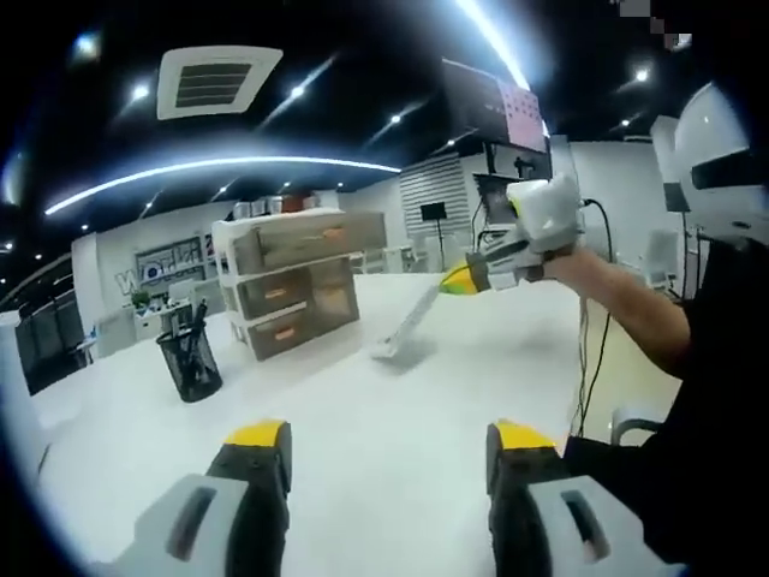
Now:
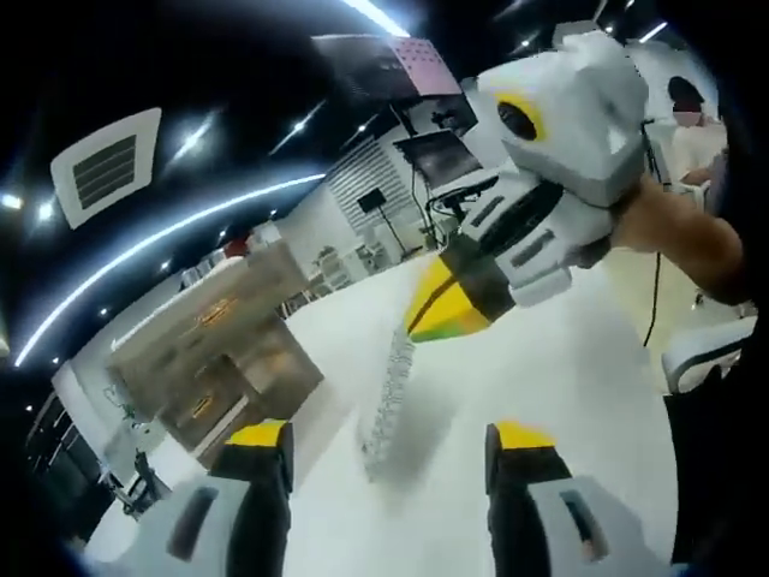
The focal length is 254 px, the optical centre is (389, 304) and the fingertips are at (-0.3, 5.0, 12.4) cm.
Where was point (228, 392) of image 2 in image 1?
[297, 294]
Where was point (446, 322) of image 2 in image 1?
[456, 283]
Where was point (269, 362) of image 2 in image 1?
[331, 289]
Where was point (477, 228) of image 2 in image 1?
[486, 251]
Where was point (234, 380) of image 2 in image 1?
[304, 290]
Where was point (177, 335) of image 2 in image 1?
[295, 236]
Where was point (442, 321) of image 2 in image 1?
[455, 282]
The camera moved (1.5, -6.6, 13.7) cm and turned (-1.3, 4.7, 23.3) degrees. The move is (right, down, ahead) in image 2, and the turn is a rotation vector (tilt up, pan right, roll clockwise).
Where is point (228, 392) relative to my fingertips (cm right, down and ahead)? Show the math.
Match in image 1: (297, 294)
Lens distortion: too large to triangulate
Estimated depth ≈ 25.4 cm
Right of the camera ≈ -19.8 cm
Down from the camera ≈ 10.8 cm
Offset = (right, down, depth) - fingertips = (-19.8, 10.8, 25.4) - (-0.3, 5.0, 12.4) = (-19.5, 5.8, 13.0) cm
If I closed now, would that point be between the fingertips? no
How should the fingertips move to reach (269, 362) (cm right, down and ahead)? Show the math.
Match in image 1: (331, 289)
Lens distortion: too large to triangulate
Estimated depth ≈ 31.3 cm
Right of the camera ≈ -16.3 cm
Down from the camera ≈ 7.9 cm
Offset = (right, down, depth) - fingertips = (-16.3, 7.9, 31.3) - (-0.3, 5.0, 12.4) = (-16.0, 2.9, 18.9) cm
If I closed now, would that point be between the fingertips? no
